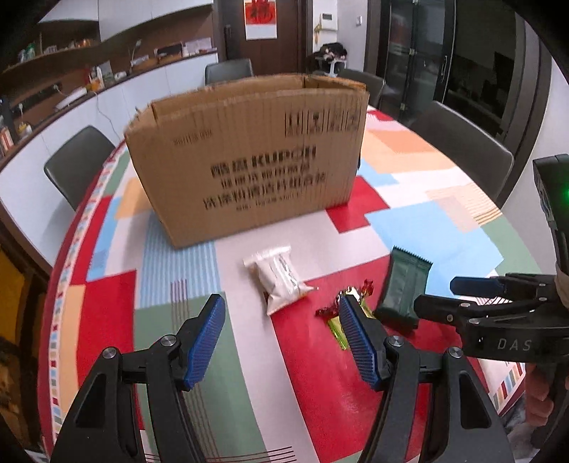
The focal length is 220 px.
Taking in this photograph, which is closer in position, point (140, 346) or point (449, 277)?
point (140, 346)

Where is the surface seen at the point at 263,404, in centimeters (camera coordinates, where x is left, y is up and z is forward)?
(1.5, -13.0, 14.0)

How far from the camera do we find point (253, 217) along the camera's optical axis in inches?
9.45

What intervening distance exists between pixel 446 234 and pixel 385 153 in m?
0.221

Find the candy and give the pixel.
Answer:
(334, 313)

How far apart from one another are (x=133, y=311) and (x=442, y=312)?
11.06 inches

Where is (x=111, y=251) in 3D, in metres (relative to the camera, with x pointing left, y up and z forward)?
(0.240, -0.013, 0.240)

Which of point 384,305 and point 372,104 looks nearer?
point 384,305

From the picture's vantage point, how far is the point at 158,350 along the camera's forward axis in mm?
65

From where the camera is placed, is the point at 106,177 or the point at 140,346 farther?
the point at 106,177

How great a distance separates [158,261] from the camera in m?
0.230

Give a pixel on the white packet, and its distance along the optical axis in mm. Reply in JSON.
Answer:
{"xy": [278, 282], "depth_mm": 183}

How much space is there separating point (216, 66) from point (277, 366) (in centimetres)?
183.2

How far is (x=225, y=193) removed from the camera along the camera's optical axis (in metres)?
0.202

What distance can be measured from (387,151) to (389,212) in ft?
0.654

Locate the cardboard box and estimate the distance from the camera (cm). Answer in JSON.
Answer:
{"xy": [249, 156], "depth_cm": 18.2}

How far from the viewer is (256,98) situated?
14.3 cm

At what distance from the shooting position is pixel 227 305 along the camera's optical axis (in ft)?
0.650

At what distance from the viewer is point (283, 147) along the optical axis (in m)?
0.185

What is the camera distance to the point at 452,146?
1.478 ft
